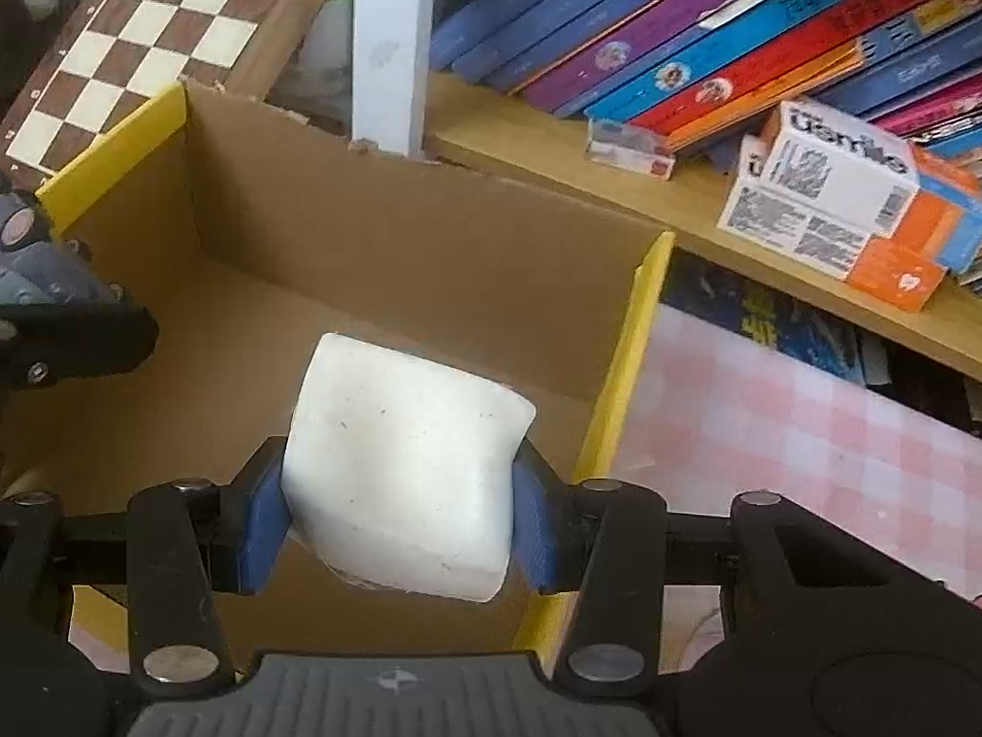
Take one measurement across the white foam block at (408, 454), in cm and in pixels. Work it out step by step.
True span ≈ 4.4 cm
Edge pixels: (379, 584), (429, 362)
Apparent span = √((429 − 379)² + (584 − 362)²) = 228 px
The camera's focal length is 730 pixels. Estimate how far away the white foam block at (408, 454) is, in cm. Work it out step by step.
Distance from the camera = focal length × true span ÷ apparent span = 730 × 4.4 ÷ 228 = 14.1 cm
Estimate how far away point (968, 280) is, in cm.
37.1
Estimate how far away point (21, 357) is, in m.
0.14
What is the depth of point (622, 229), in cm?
27.7
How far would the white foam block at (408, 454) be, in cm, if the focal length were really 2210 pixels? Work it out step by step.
Distance from the camera = focal length × true span ÷ apparent span = 2210 × 4.4 ÷ 228 = 42.6 cm
